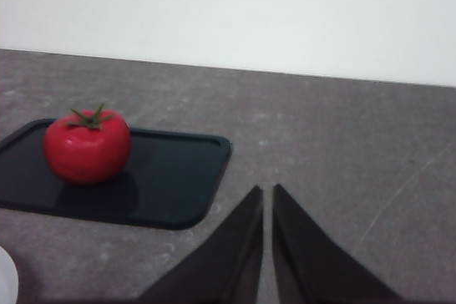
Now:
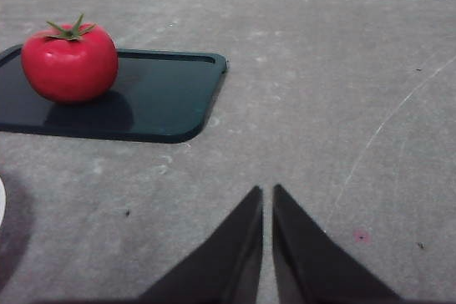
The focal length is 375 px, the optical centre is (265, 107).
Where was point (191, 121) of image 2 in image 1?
[195, 208]
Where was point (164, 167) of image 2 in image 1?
[166, 256]
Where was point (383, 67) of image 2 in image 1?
[377, 156]
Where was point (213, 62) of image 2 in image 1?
[218, 145]
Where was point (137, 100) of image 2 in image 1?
[145, 183]
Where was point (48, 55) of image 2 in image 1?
[69, 142]
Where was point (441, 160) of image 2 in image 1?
[430, 260]
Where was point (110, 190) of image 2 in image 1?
[115, 278]
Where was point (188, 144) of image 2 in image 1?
[190, 231]
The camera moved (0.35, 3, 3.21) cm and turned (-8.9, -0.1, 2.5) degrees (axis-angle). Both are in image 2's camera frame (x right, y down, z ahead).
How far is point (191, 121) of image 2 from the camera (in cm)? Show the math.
Same point in image 1: (195, 208)
Lens distortion: small
With the camera's turn undone = (195, 208) rotated by (8.9, 0.1, -2.5) degrees = (201, 150)
Disparity in y = 150 − 121 = 29 px
Pixels from centre = 150 − 107 = 43 px
Depth = (focal length × move down − pixels from centre × move ahead) ÷ disparity = (375 × 3 − 43 × 3.21) ÷ 29 = (1125 − 138.03) ÷ 29 = 986.97 ÷ 29 = 34.0 cm
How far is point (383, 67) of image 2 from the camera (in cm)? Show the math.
Same point in image 1: (377, 156)
Lens distortion: small
With the camera's turn undone = (377, 156) rotated by (8.9, 0.1, -2.5) degrees = (378, 93)
Disparity in y = 93 − 67 = 26 px
Pixels from centre = 93 − 107 = -14 px
Depth = (focal length × move down − pixels from centre × move ahead) ÷ disparity = (375 × 3 − (-14) × 3.21) ÷ 26 = (1125 − (-44.94)) ÷ 26 = 1169.94 ÷ 26 = 45.0 cm
